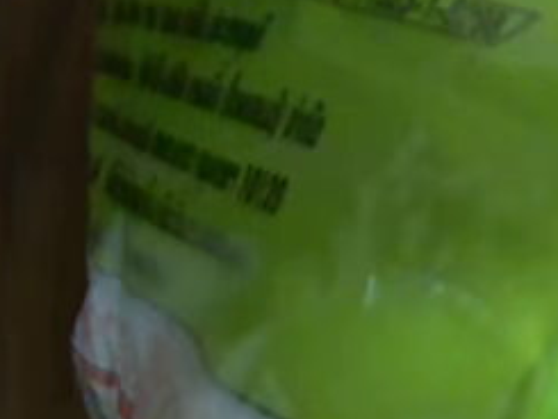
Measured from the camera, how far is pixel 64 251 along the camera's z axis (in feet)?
0.315

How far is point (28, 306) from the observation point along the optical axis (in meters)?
0.099

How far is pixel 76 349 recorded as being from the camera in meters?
0.097

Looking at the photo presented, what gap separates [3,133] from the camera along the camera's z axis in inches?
3.75
